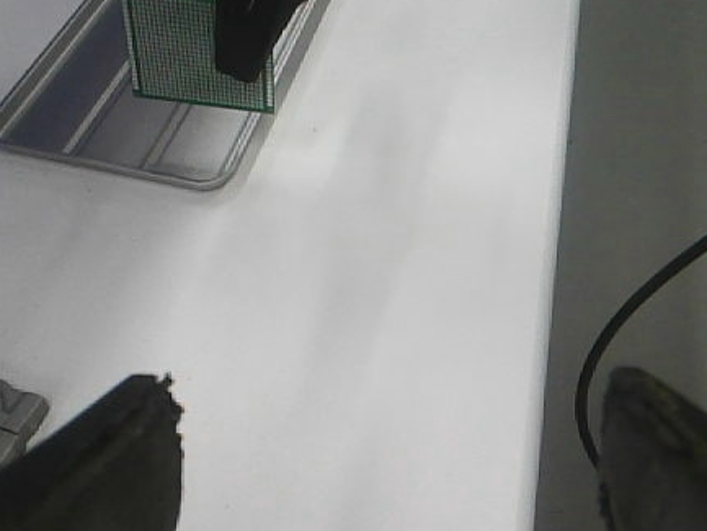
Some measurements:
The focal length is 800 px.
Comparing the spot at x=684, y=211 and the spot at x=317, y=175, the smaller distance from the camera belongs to the spot at x=317, y=175.
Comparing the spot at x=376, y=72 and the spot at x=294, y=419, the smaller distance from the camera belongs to the spot at x=294, y=419.
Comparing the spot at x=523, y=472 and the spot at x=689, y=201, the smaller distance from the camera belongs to the spot at x=523, y=472.
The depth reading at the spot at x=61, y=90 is 492 millimeters.
